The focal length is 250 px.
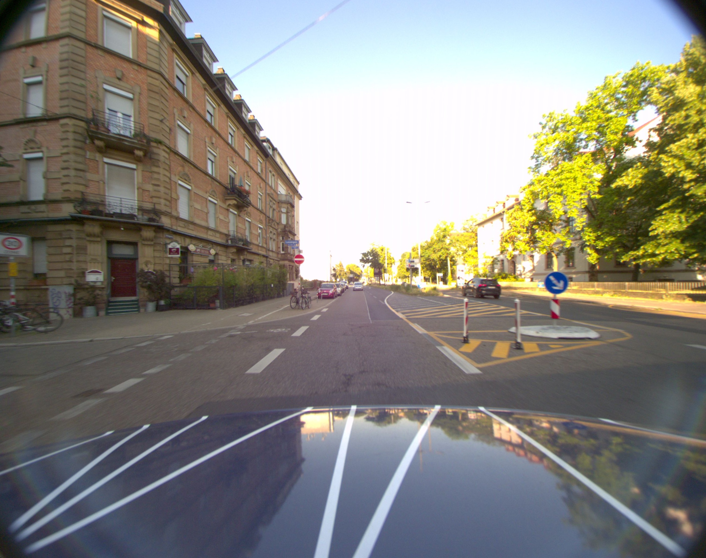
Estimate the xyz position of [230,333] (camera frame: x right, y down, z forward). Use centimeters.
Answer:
(-419, 174, 835)

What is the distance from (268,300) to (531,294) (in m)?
27.1

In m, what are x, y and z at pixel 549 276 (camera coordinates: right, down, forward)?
(26.84, -0.74, 34.09)

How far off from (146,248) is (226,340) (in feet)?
30.4

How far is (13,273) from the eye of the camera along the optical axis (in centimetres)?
1141

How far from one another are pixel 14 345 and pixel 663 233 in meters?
29.6

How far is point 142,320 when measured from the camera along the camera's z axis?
10.9m

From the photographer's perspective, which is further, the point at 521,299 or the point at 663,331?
the point at 521,299

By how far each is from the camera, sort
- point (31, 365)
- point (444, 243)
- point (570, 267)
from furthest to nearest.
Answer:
point (444, 243) → point (570, 267) → point (31, 365)

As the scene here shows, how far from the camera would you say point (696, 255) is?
46.9ft

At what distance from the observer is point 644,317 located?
38.0 ft

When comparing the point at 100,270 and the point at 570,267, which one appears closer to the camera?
the point at 100,270

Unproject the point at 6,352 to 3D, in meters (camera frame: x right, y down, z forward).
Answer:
(-9.20, 1.86, 6.56)

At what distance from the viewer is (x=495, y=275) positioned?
1610 inches

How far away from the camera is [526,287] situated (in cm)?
3023

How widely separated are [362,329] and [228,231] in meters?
15.7

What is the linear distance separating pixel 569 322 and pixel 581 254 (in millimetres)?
27209

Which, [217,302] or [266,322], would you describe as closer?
[266,322]

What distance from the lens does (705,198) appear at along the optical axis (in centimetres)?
1349

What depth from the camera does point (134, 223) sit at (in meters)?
12.4

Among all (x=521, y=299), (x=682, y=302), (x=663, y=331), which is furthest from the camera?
(x=521, y=299)

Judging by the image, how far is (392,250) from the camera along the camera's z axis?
62175 millimetres

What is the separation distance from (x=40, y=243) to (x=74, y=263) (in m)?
2.53
